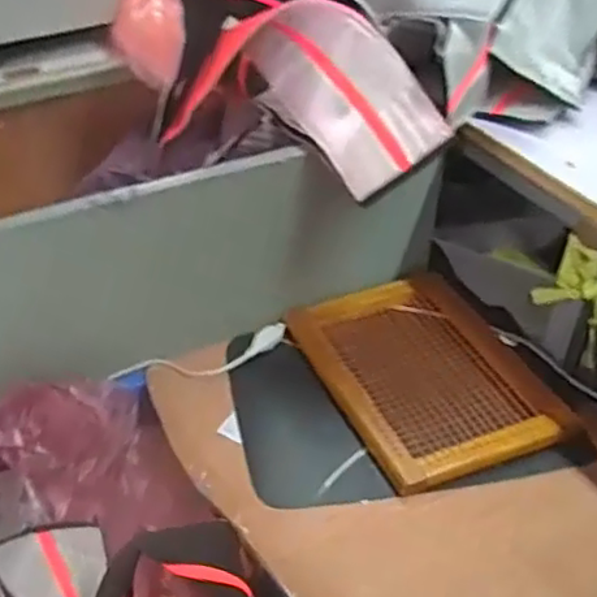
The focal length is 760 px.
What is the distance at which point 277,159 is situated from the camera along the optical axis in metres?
0.949

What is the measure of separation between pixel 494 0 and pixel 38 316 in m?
0.616

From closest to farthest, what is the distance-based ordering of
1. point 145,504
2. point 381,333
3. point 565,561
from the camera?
point 565,561 < point 145,504 < point 381,333

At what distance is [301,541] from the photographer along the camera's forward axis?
0.783 meters

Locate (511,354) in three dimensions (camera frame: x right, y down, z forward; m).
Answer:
(0.269, 0.076, 0.988)

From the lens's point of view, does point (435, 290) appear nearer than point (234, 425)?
No

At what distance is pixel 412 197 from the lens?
3.415 feet

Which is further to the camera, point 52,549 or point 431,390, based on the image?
point 431,390

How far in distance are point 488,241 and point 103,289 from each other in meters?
0.726

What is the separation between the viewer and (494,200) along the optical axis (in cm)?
157.9

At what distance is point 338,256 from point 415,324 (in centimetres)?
13.6

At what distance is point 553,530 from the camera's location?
2.536 ft

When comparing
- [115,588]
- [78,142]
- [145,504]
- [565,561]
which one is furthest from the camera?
[78,142]

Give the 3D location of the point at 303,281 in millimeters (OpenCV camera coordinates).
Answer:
(5, -17, 1033)

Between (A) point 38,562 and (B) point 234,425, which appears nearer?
(A) point 38,562

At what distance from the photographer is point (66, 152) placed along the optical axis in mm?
1195

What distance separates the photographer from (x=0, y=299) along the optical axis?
837 mm

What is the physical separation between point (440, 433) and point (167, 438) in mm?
326

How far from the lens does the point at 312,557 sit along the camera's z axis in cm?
76.6

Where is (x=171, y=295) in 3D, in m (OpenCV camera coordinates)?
(-0.159, 0.001, 0.950)

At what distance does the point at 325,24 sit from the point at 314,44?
25 millimetres

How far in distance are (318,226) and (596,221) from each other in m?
0.323

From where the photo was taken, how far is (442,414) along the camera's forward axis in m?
0.914
